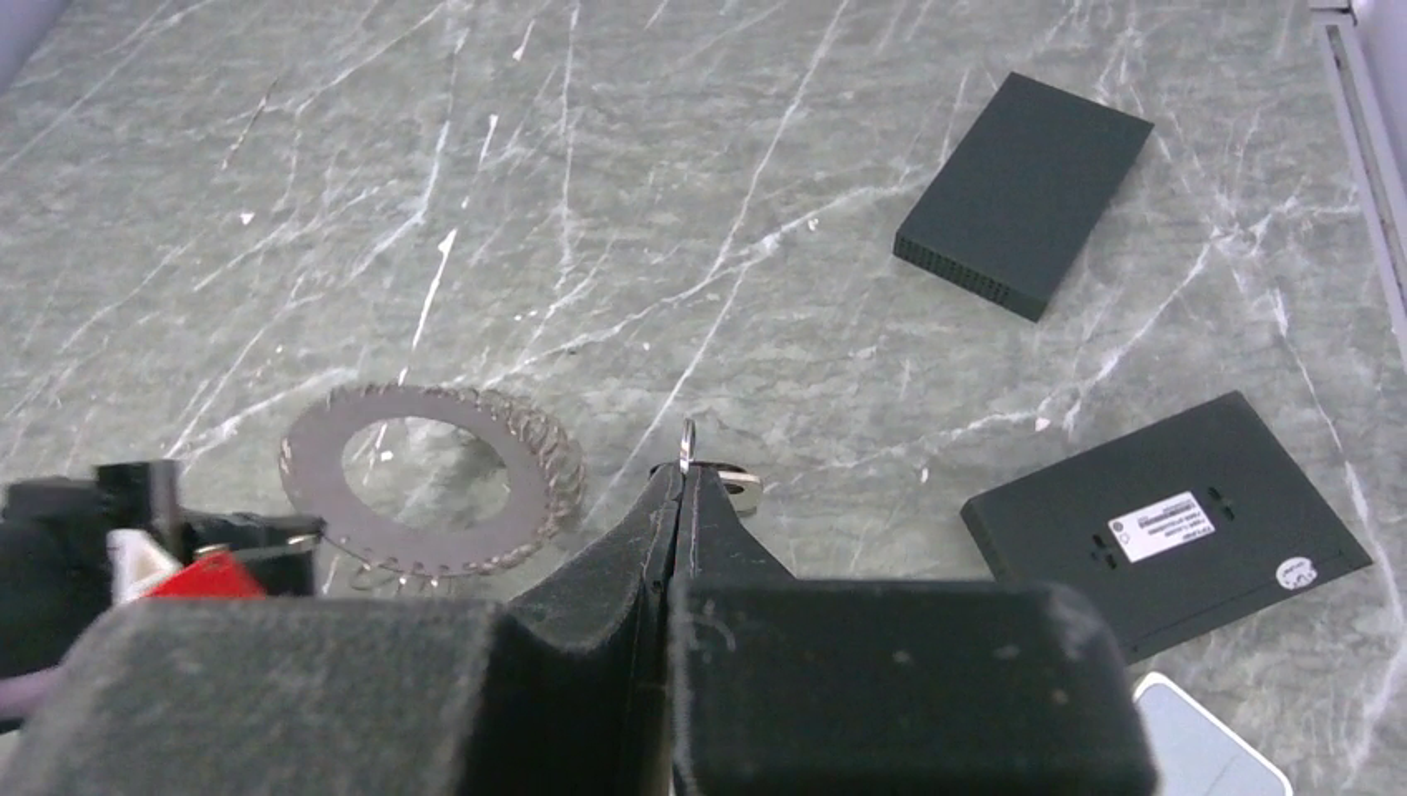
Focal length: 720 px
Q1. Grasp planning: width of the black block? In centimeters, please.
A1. 10.0 cm

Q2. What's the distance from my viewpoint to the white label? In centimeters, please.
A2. 35.7 cm

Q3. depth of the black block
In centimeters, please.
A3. 45.0 cm

